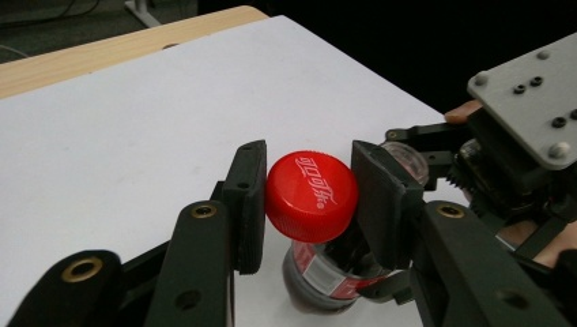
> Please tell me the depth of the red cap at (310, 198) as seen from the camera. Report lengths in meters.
It's roughly 0.095 meters from the lens.
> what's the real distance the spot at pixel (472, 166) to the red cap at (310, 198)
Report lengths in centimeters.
Approximately 12.9 centimeters.
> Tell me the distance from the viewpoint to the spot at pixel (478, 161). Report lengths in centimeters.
It's about 17.3 centimeters away.
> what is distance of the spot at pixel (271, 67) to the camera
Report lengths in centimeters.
Roughly 47.9 centimeters from the viewpoint.
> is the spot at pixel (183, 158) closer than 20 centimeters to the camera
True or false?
False.
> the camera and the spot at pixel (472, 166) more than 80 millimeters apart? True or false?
True.
